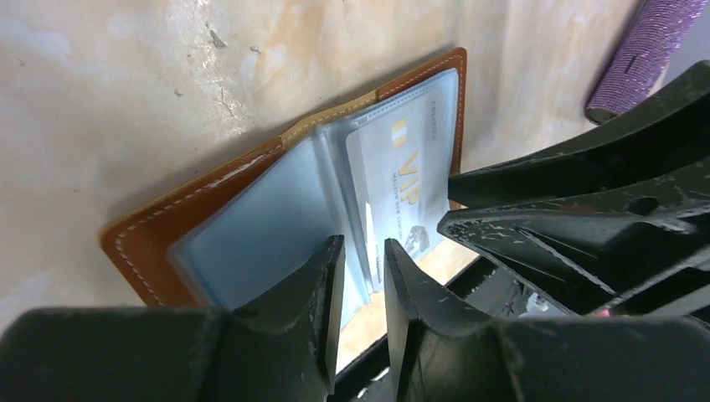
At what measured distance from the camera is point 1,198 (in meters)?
0.081

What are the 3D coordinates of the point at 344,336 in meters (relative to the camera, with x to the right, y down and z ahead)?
(-0.009, 0.073, 0.195)

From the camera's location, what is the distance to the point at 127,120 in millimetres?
92

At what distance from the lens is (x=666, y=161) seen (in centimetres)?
15.8

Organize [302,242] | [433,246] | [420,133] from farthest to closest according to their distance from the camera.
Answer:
[433,246] > [420,133] > [302,242]

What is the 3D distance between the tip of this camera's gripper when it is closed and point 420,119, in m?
0.060

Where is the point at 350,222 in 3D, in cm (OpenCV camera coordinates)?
(-0.4, 0.9, 15.0)

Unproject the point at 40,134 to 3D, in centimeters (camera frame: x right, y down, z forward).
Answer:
(-7.3, -1.5, 8.2)

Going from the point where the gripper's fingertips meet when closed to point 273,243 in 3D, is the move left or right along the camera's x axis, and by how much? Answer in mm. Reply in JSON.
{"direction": "left", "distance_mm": 30}

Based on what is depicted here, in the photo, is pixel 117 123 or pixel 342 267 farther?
pixel 342 267

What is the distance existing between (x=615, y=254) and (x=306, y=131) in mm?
140

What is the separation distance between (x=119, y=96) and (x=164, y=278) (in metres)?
0.053

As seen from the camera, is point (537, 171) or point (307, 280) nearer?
point (307, 280)

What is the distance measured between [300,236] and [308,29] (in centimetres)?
7.1

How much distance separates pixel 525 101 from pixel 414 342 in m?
0.212

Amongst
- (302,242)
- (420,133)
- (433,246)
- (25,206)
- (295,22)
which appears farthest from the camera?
(433,246)

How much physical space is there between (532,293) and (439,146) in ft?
0.953

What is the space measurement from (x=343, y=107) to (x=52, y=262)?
98 millimetres

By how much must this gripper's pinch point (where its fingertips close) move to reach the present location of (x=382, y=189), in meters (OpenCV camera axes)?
(0.009, -0.024, 0.004)

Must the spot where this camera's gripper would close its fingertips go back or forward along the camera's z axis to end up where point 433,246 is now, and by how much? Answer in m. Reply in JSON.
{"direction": "forward", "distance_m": 0.053}

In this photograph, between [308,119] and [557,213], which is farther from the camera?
[557,213]

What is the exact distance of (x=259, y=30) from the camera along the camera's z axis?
0.106 meters

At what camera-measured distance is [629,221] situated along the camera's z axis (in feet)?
0.434

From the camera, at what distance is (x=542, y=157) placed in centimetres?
17.2

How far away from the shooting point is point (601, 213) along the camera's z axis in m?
0.137

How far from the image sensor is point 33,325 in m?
0.032

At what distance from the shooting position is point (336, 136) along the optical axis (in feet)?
0.429
